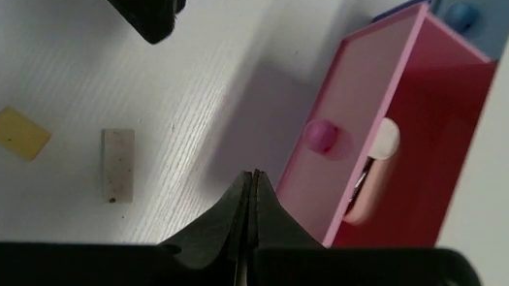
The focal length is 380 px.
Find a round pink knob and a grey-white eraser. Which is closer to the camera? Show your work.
Round pink knob: at (321, 132), depth ~ 20.3 cm
Grey-white eraser: at (118, 142), depth ~ 27.4 cm
Comparison: 20.3 < 27.4
Answer: round pink knob
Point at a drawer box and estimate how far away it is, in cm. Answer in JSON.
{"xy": [395, 72], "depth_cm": 18.1}
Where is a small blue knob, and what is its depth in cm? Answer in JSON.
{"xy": [461, 15], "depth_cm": 23.6}
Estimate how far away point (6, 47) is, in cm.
25.6
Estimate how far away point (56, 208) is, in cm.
26.9
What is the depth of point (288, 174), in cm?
23.9
